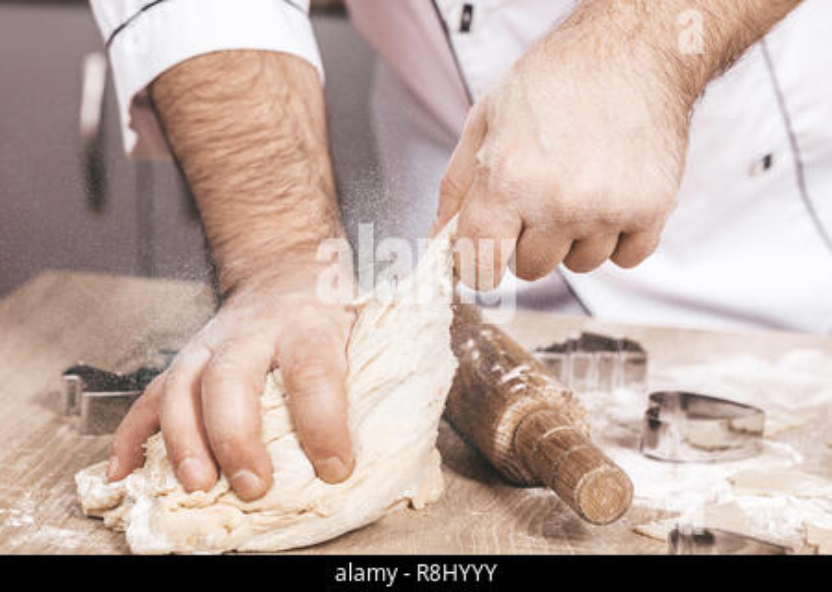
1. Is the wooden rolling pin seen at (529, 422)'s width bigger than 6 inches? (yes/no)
no
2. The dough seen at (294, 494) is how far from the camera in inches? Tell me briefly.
Roughly 36 inches.
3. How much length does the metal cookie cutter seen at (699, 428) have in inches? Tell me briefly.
Best guess, 3 inches.
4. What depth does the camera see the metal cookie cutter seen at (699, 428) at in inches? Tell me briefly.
41 inches, roughly.
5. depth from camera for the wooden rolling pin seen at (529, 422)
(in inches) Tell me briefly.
Roughly 38 inches.
